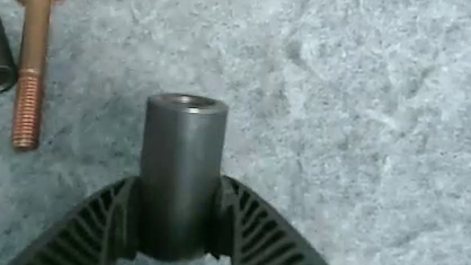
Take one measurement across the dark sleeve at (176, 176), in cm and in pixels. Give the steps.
Real size ≈ 1.8 cm
Edges: (140, 172), (218, 182)
Size in the image = √((218 − 140)² + (182 − 172)²) = 79 px
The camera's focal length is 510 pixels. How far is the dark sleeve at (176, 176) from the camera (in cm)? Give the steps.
Depth = focal length × real size ÷ size in the image = 510 × 1.8 ÷ 79 = 11.6 cm
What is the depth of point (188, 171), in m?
0.114
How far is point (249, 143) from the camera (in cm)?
18.1
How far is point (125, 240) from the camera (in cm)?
11.0
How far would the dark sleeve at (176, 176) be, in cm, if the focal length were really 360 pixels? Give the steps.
Depth = focal length × real size ÷ size in the image = 360 × 1.8 ÷ 79 = 8.2 cm
